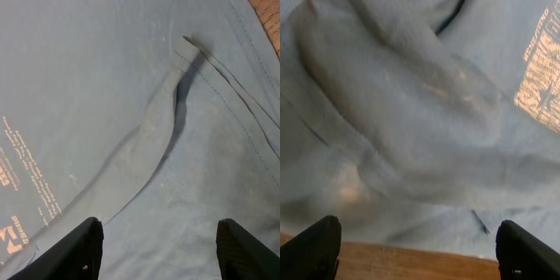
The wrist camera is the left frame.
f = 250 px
What is the full left/right, up/down, forward/back move of the jaws toward the doubled hem at pixel [278, 148] (mm)?
72 mm to the right, 3 mm up, 65 mm forward.
